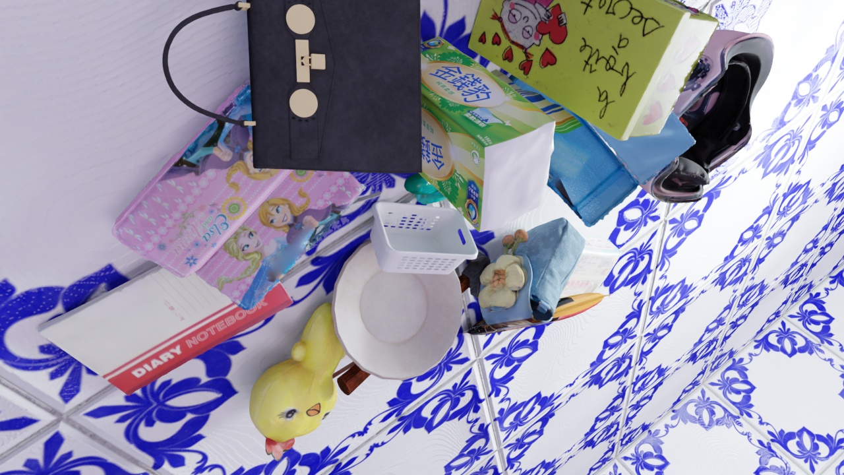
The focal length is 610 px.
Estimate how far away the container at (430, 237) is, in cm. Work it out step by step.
Edge pixels: (370, 237), (476, 246)
True size ≈ 13.2 cm
Apparent size = √((476 − 370)² + (246 − 237)²) = 106 px
Depth = focal length × true size / apparent size = 610 × 13.2 / 106 = 76.0 cm
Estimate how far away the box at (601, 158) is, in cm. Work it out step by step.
Edge pixels: (503, 74), (611, 210)
True size ≈ 21.4 cm
Apparent size = √((611 − 503)² + (210 − 74)²) = 174 px
Depth = focal length × true size / apparent size = 610 × 21.4 / 174 = 75.0 cm
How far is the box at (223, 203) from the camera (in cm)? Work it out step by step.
Edge pixels: (113, 232), (361, 185)
True size ≈ 23.7 cm
Apparent size = √((361 − 113)² + (232 − 185)²) = 252 px
Depth = focal length × true size / apparent size = 610 × 23.7 / 252 = 57.4 cm
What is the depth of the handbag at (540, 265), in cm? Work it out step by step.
Edge pixels: (564, 218), (504, 323)
True size ≈ 18.1 cm
Apparent size = √((564 − 504)² + (323 − 218)²) = 121 px
Depth = focal length × true size / apparent size = 610 × 18.1 / 121 = 91.2 cm
